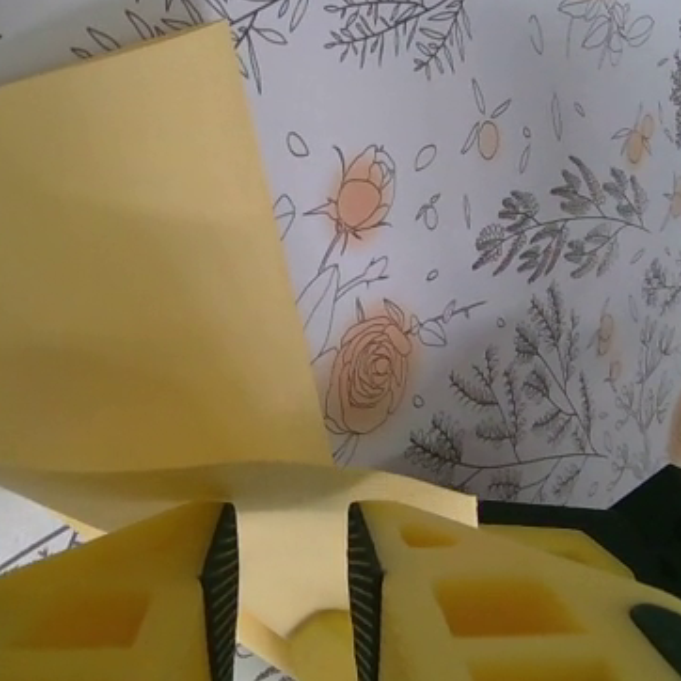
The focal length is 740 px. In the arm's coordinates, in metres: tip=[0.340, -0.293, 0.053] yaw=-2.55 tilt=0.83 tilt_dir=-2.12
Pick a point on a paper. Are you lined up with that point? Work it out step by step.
Paper: pixel (8, 283)
Going straight down, the gripper lands at: (157, 465)
Offset right in the image ≈ -0.021 m
Offset up in the image ≈ 0.032 m
Image right, in the arm's axes = (cos(yaw), sin(yaw)) = (cos(-2.55), sin(-2.55)) = (-0.830, -0.558)
Image up, in the arm's axes = (-sin(yaw), cos(yaw)) = (0.558, -0.830)
Move = offset right × image right + offset up × image up = -0.021 × (-0.830, -0.558) + 0.032 × (0.558, -0.830) = (0.035, -0.015) m
Target = tip + move = (0.340, -0.293) + (0.035, -0.015) = (0.375, -0.308) m
Length of the move = √(0.035² + (-0.015)²) = 0.038 m
Lined up (within 0.02 m)? 0.038 ≥ 0.02, so no
